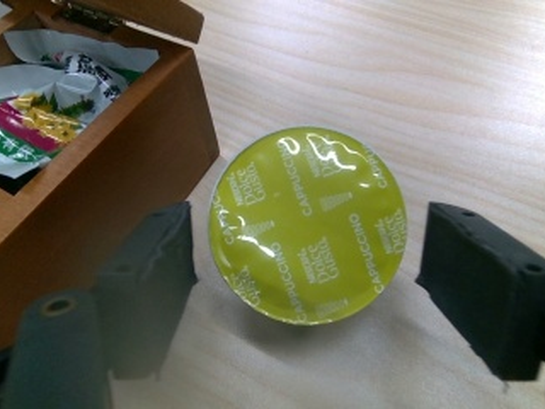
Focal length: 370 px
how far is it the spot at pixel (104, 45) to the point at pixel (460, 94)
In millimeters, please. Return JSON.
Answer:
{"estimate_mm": 146}
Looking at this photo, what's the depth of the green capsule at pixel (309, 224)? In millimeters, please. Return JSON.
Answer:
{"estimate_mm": 87}
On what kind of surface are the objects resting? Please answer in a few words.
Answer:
A light wood-grain surface
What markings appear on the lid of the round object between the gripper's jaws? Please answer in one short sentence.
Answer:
The lid bears repeated white lettering, including the word "CAPPUCCINO", along with small white logos.
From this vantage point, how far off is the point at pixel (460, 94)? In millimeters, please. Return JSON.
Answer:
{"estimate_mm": 165}
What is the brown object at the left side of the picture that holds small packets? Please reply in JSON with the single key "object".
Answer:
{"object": "box"}
